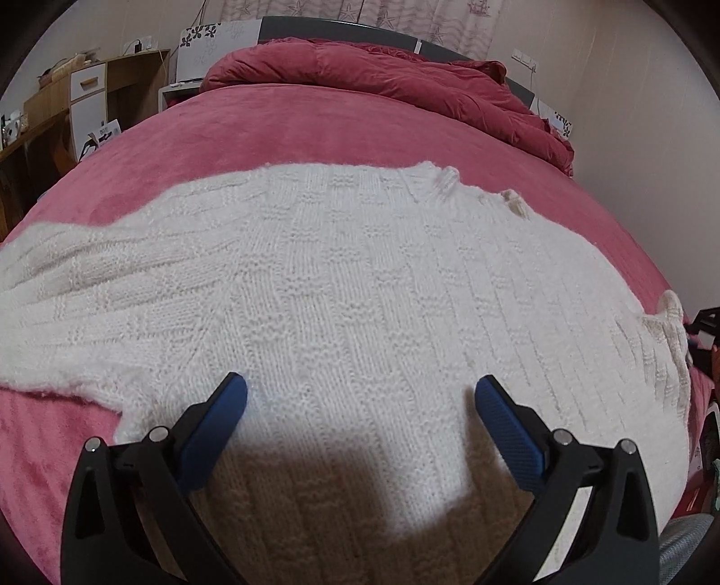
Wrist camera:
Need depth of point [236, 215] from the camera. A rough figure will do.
Approximately 14 cm.
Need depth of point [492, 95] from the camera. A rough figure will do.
Approximately 105 cm.
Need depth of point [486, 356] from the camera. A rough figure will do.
Approximately 12 cm.
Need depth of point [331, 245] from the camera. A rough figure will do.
Approximately 14 cm.
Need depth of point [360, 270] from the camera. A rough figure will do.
Approximately 13 cm.
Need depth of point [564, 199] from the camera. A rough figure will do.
Approximately 48 cm.
